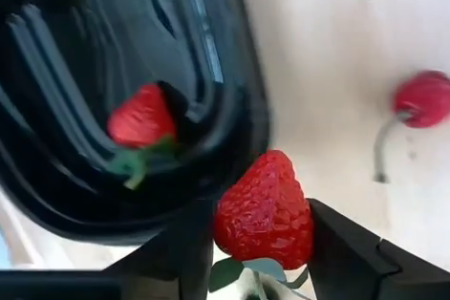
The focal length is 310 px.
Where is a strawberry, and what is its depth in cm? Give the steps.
Location: (263, 220)
Endpoints: (261, 257), (267, 152)
Size in pixels = √((267 − 261)² + (257 − 152)²) = 105 px
Physical size ≈ 2.9 cm
Depth = focal length × physical size / size in pixels = 310 × 2.9 / 105 = 8.6 cm
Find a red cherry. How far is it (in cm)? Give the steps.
Location: (426, 96)
Endpoints: (408, 81), (445, 118)
Size in pixels = √((445 − 408)² + (118 − 81)²) = 52 px
Physical size ≈ 2.0 cm
Depth = focal length × physical size / size in pixels = 310 × 2.0 / 52 = 11.9 cm
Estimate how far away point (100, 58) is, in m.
0.17
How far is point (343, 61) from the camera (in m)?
0.13
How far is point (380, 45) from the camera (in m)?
0.13
